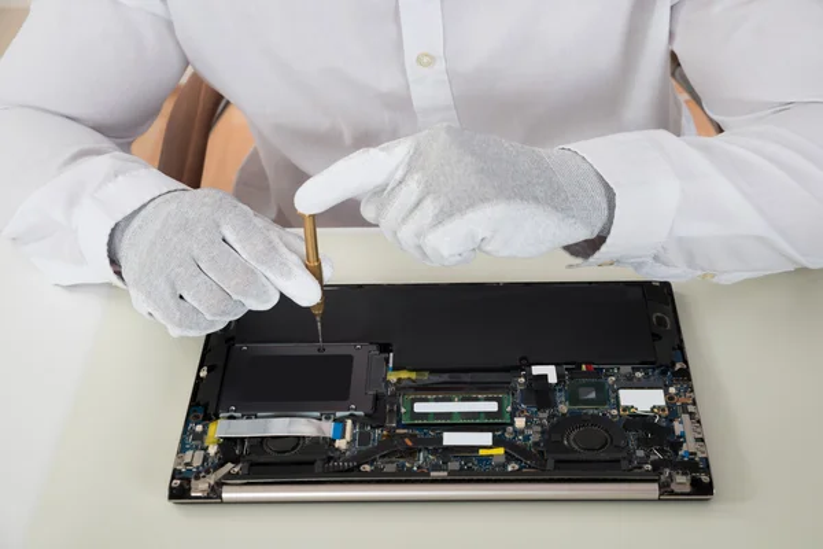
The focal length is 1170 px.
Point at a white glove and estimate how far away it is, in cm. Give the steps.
Position in the image: (468, 195)
Opposite edges: (306, 184), (613, 206)
Size in the image = sqrt((613 - 306)^2 + (206 - 184)^2) = 308 px
True size ≈ 19.7 cm
Distance = focal length * true size / size in the image = 1170 * 19.7 / 308 = 74.8 cm
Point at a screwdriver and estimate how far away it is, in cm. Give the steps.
Position in the image: (314, 271)
Opposite edges: (309, 216), (321, 350)
Size in the image = sqrt((321 - 309)^2 + (350 - 216)^2) = 135 px
True size ≈ 8.8 cm
Distance = focal length * true size / size in the image = 1170 * 8.8 / 135 = 76.3 cm
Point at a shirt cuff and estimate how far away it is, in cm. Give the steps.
Position in the image: (635, 191)
Opposite edges: (633, 132), (637, 260)
Size in the image = sqrt((637 - 633)^2 + (260 - 132)^2) = 128 px
True size ≈ 8.3 cm
Distance = focal length * true size / size in the image = 1170 * 8.3 / 128 = 75.9 cm
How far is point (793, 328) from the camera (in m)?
0.802
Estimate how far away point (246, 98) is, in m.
0.982
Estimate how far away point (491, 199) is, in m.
0.725
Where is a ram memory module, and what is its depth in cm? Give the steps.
Position in the image: (456, 408)
Opposite edges: (401, 408), (510, 408)
Size in the image = 510 - 401 = 109 px
True size ≈ 7.1 cm
Distance = focal length * true size / size in the image = 1170 * 7.1 / 109 = 76.2 cm
